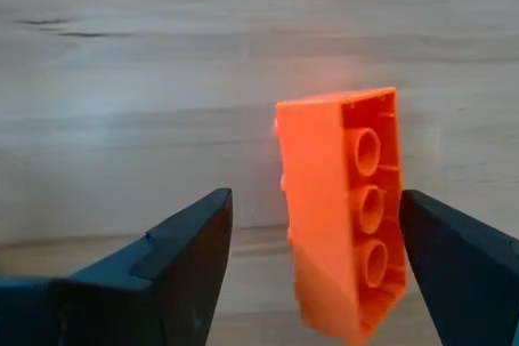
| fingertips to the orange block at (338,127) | 33 mm |
